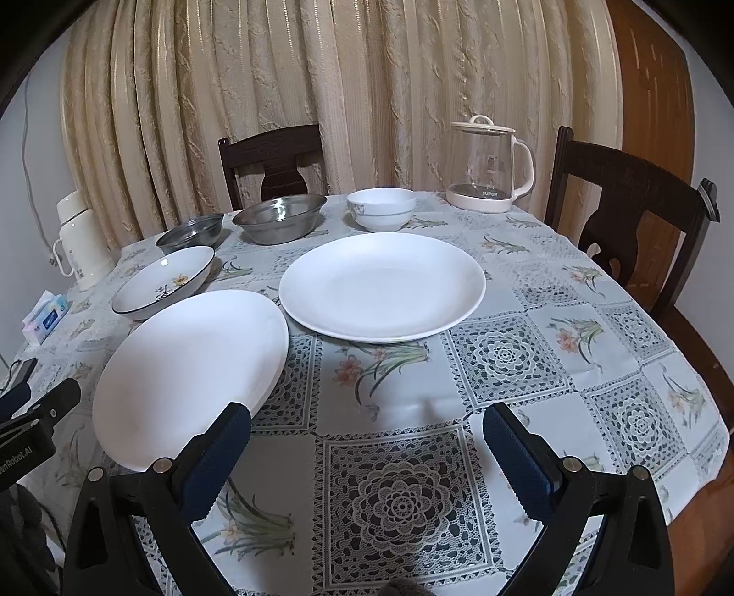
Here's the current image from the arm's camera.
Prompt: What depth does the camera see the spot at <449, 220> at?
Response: The camera is 0.47 metres from the spot at <449, 220>.

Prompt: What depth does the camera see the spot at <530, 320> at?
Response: The camera is 0.25 metres from the spot at <530, 320>.

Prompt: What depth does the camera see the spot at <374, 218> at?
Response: The camera is 0.40 metres from the spot at <374, 218>.

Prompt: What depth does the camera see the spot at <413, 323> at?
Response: The camera is 0.25 metres from the spot at <413, 323>.

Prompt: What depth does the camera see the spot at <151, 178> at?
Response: The camera is 0.70 metres from the spot at <151, 178>.

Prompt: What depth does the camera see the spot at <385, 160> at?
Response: The camera is 0.74 metres from the spot at <385, 160>.

